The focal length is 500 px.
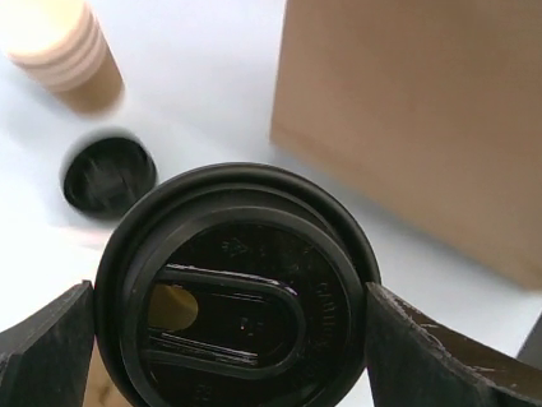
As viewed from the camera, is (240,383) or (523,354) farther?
(523,354)

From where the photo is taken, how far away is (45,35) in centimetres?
42.7

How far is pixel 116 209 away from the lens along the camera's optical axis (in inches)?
18.66

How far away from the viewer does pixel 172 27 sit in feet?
1.88

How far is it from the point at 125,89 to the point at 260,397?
471 millimetres

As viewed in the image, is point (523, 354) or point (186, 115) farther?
point (186, 115)

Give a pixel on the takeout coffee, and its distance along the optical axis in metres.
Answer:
(240, 303), 0.141 metres

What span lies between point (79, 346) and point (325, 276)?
7.0cm

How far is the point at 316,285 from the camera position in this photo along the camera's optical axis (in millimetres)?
143

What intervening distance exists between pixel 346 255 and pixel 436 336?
44 millimetres

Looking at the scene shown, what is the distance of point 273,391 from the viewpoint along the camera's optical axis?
14.5 centimetres

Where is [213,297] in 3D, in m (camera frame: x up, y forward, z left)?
(-0.027, 0.140, 0.016)

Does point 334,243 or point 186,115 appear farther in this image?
point 186,115

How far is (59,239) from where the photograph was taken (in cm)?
49.2

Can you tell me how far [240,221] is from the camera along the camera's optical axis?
0.447 feet

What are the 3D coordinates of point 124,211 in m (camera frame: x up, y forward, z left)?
(-0.008, 0.472, 0.141)

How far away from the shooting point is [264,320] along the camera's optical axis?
0.467 feet

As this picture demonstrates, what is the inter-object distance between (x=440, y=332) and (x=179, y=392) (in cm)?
7.7
